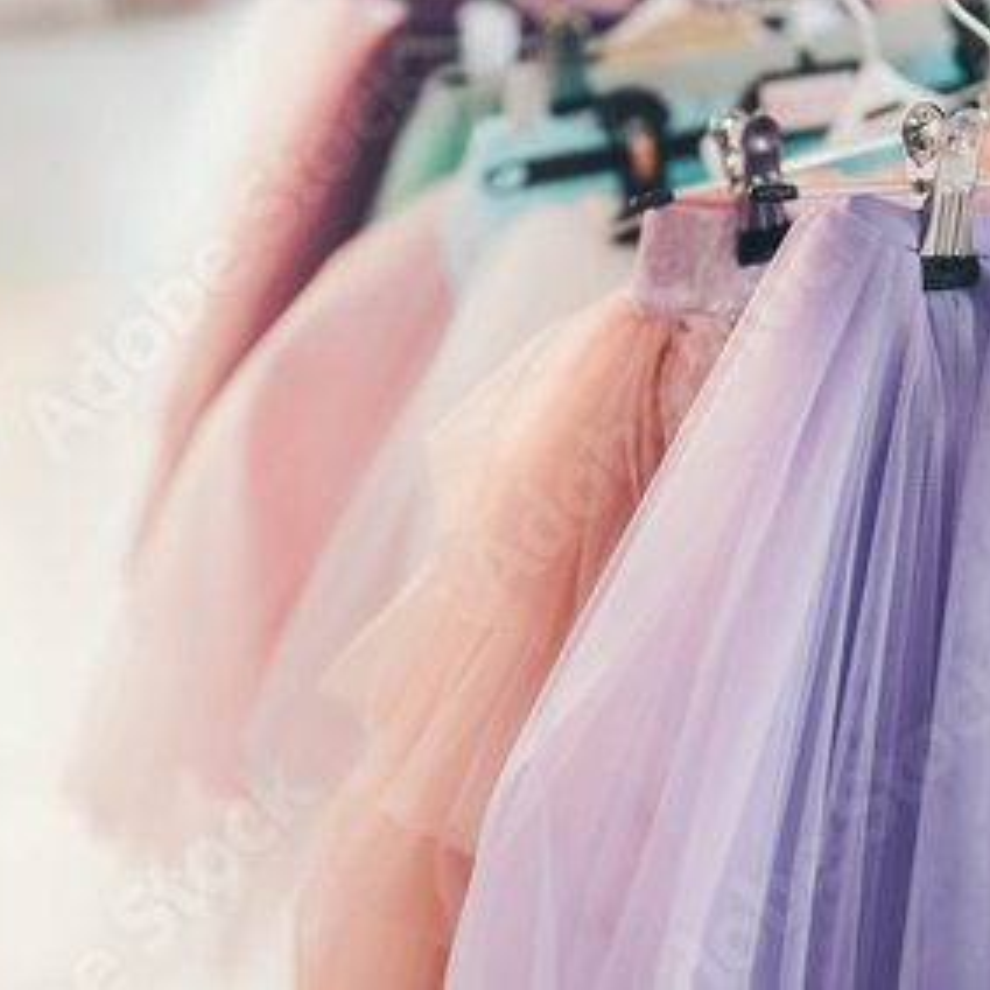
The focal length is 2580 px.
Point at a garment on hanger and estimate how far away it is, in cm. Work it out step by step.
Location: (257, 522)
Edge pixels: (103, 823), (446, 187)
Span in pixels = √((446 − 103)² + (823 − 187)²) = 723 px
Physical span ≈ 38.0 cm
Distance from the camera = focal length × physical span ÷ span in pixels = 2580 × 38.0 ÷ 723 = 135.6 cm
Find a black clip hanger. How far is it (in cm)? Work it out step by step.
Location: (949, 197)
Edge pixels: (946, 288), (953, 113)
Span in pixels = √((953 − 946)² + (288 − 113)²) = 175 px
Physical span ≈ 5.9 cm
Distance from the camera = focal length × physical span ÷ span in pixels = 2580 × 5.9 ÷ 175 = 87.0 cm
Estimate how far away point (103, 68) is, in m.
1.814
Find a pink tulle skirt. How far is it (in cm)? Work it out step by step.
Location: (488, 624)
Edge pixels: (327, 988), (627, 302)
Span in pixels = √((627 − 327)² + (988 − 302)²) = 749 px
Physical span ≈ 28.4 cm
Distance from the camera = focal length × physical span ÷ span in pixels = 2580 × 28.4 ÷ 749 = 97.8 cm
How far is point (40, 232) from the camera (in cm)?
182.6
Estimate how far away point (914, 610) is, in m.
0.869
